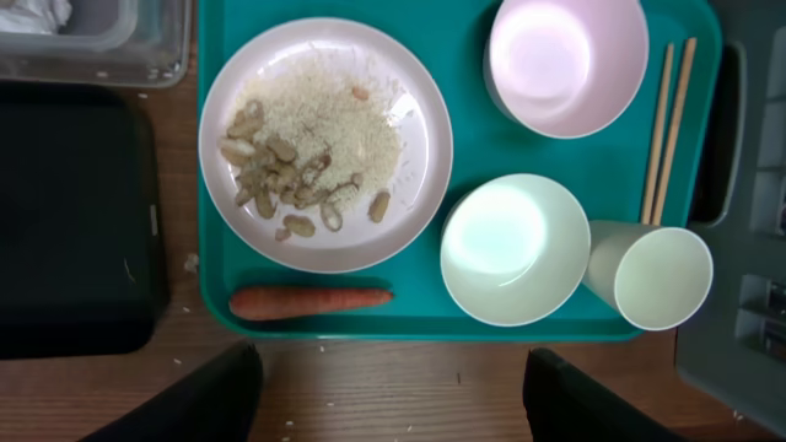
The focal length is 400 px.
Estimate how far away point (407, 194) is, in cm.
32.4
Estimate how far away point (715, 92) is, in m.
0.34
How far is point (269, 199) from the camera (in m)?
0.31
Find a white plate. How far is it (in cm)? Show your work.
Location: (361, 50)
Endpoints: (199, 145), (452, 145)
Apparent span = 452 − 199 = 253 px
Actual span ≈ 18.5 cm
Depth = focal length × actual span ÷ apparent span = 400 × 18.5 ÷ 253 = 29.2 cm
